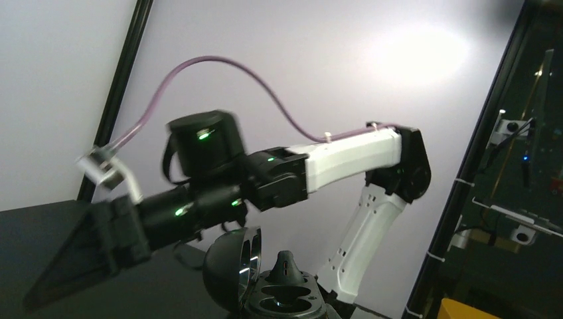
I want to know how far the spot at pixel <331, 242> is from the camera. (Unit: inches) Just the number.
31.5

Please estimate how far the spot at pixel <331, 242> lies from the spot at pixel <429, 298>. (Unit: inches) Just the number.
11.1

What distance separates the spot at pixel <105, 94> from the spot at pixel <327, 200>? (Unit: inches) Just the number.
28.6

